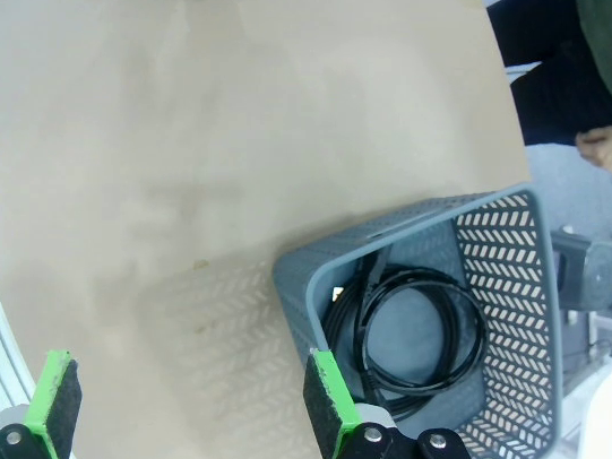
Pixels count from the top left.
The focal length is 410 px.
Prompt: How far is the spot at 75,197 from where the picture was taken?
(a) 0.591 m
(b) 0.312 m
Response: b

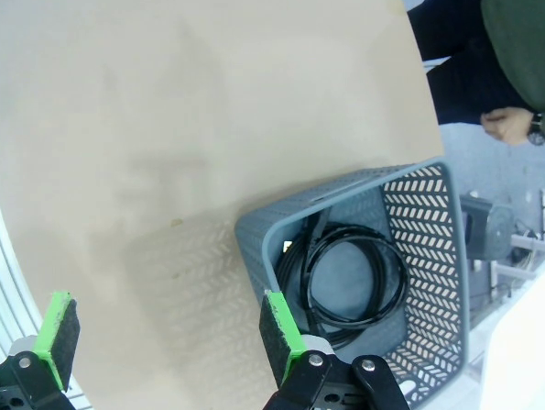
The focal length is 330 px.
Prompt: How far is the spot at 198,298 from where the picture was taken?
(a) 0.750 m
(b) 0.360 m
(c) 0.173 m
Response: b

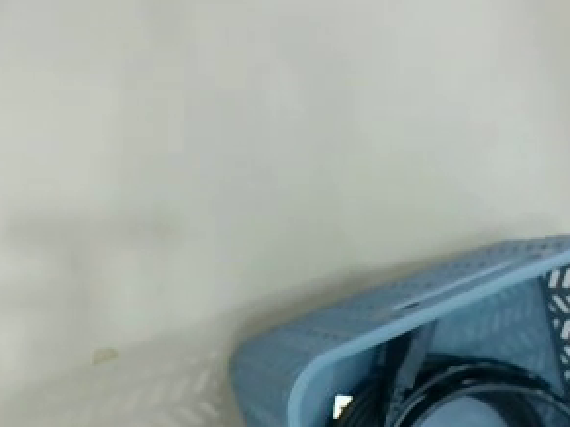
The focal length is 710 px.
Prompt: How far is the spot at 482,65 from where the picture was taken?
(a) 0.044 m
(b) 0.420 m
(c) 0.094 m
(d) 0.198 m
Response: b

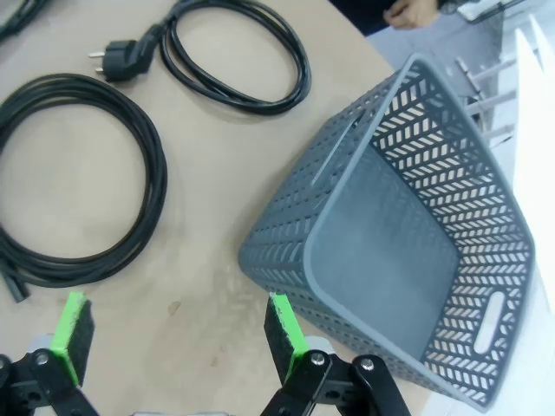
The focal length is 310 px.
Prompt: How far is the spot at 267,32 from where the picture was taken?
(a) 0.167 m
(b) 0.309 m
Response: b

